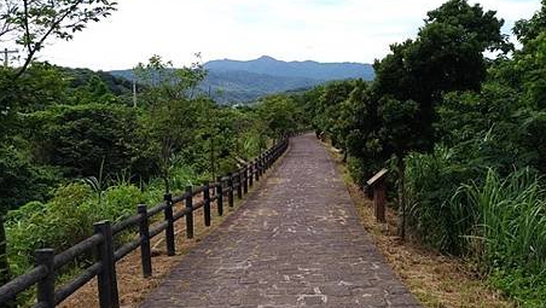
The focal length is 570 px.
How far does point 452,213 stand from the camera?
7779 millimetres

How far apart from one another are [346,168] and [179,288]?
18367 millimetres

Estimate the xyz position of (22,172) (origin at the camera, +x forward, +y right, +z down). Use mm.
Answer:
(15087, -6549, 473)

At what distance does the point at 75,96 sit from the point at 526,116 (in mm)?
19097

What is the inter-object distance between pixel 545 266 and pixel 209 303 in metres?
3.36

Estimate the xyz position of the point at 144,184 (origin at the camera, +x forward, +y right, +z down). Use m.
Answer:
(17.90, -4.00, 0.94)

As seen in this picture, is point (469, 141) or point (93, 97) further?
point (93, 97)

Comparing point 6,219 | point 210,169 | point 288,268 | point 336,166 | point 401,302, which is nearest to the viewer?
point 401,302

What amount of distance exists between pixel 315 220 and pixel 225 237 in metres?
2.35

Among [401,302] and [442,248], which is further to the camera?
[442,248]

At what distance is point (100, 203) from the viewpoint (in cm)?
1026

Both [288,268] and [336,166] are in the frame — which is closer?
[288,268]

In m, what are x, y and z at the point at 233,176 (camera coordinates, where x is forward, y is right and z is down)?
(14.73, -1.01, 0.59)

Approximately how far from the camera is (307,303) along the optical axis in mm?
5706

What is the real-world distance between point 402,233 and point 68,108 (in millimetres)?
12709

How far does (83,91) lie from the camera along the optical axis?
28.2 metres

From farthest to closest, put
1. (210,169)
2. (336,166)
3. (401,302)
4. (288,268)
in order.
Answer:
(336,166), (210,169), (288,268), (401,302)

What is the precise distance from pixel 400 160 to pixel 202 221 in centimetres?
474

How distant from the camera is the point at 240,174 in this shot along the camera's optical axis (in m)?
16.1

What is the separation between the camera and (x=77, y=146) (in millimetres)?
18092

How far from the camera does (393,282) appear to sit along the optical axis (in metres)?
6.53

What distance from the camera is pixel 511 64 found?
866 cm

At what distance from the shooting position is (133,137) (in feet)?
48.5
